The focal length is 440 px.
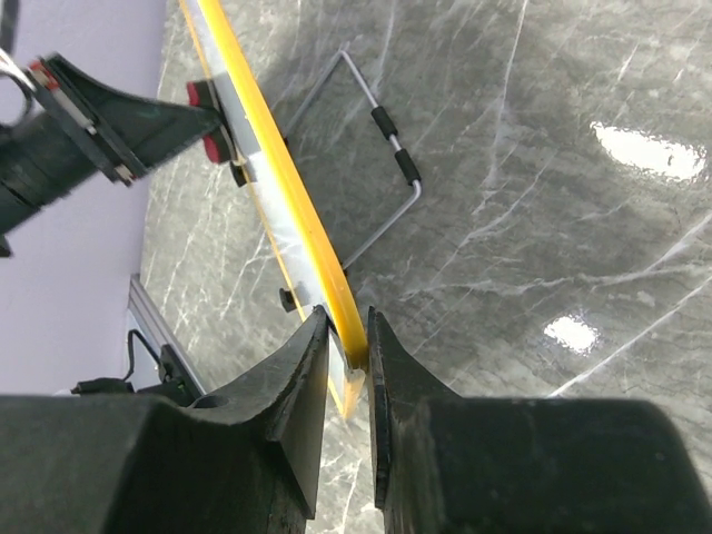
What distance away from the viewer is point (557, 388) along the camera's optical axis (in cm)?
25.4

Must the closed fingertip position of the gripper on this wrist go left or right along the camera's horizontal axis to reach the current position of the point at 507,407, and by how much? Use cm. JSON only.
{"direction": "right", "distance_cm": 1.6}

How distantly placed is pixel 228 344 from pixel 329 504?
232 mm

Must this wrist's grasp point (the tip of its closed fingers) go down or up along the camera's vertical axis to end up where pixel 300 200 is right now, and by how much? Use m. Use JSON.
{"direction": "up", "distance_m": 0.036}

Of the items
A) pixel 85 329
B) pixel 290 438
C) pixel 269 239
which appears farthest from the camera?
pixel 85 329

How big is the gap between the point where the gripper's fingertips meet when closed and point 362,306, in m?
0.221

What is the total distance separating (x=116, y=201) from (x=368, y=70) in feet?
1.896

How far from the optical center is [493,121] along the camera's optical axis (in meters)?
0.272

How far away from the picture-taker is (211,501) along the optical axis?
4.6 centimetres

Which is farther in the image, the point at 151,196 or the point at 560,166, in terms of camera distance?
the point at 151,196

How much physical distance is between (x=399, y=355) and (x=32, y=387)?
0.960 metres

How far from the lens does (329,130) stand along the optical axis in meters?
0.382

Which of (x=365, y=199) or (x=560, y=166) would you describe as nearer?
(x=560, y=166)

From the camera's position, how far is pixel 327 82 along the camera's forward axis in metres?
0.381

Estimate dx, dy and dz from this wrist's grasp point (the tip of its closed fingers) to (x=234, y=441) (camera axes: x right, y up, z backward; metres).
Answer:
(-0.009, -0.001, 0.102)

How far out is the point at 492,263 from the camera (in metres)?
0.279

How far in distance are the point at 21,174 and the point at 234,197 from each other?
0.753 ft

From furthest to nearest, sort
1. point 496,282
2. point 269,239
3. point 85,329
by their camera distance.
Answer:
point 85,329 → point 269,239 → point 496,282

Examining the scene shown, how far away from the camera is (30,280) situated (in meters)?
0.712

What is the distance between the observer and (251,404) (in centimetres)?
7.1

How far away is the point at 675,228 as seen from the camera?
8.16 inches

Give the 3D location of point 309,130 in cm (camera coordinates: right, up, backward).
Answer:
(-5.1, 12.4, -40.2)

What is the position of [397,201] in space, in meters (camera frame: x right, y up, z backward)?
(0.025, 0.048, -0.333)

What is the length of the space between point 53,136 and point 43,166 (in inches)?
0.90

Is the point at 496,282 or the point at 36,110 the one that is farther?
the point at 36,110

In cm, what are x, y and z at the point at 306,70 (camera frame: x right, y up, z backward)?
(-5.4, 17.9, -40.0)

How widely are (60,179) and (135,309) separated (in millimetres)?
563
